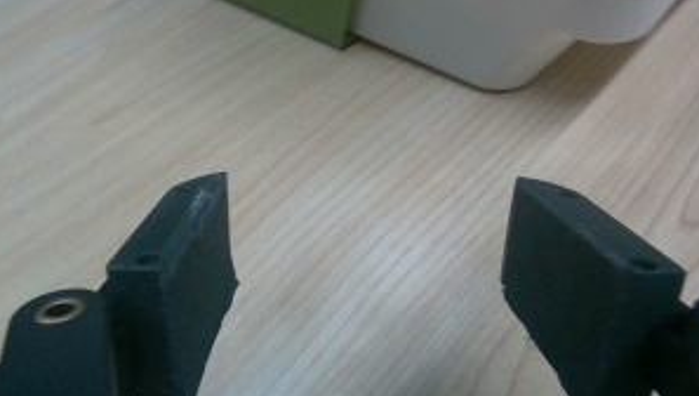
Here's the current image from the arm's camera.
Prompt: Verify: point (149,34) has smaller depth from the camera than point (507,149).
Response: nope

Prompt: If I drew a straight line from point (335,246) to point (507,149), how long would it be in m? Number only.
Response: 0.072

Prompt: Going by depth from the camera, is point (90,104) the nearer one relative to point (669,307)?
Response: nope

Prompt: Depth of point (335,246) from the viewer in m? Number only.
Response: 0.172

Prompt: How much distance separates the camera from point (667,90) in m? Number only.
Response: 0.193

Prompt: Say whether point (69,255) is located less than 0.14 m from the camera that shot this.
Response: nope

